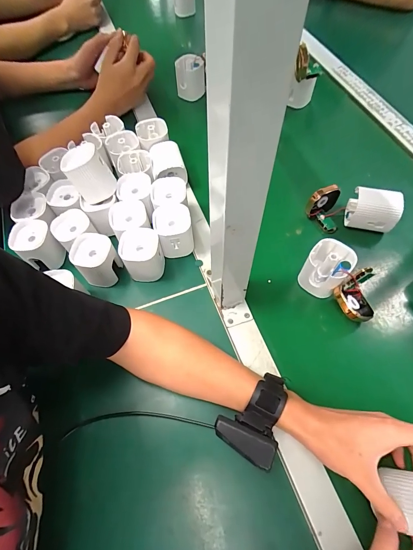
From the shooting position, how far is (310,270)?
1.387ft

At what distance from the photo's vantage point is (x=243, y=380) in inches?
12.87

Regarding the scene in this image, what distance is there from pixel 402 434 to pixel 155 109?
2.538 feet

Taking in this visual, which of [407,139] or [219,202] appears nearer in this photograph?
[219,202]

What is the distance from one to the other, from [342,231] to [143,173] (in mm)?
339

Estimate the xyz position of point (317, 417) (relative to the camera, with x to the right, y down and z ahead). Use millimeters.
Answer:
(115, 150, 308)

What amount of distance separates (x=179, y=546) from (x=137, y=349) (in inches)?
8.40

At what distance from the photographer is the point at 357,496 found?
30.9 cm

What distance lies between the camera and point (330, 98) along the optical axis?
0.643m

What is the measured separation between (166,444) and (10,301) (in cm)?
24.9

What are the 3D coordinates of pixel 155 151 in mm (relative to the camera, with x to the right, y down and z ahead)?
(-89, -213, 520)

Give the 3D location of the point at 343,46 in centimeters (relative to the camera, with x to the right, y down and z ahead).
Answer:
(41.8, -70.4, 97.6)

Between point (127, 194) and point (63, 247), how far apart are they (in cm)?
12.7

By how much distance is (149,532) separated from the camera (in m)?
0.307

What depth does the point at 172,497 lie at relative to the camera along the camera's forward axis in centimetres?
32.5

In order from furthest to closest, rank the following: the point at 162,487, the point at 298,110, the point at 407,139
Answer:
the point at 298,110
the point at 407,139
the point at 162,487

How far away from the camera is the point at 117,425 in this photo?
35.8 centimetres

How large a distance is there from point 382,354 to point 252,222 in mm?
284

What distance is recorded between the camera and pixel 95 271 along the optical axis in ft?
1.336

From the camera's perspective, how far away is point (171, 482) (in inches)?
13.13

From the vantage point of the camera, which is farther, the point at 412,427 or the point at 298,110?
the point at 298,110

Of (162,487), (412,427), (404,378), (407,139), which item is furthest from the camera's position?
(407,139)

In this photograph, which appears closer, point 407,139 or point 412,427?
point 412,427
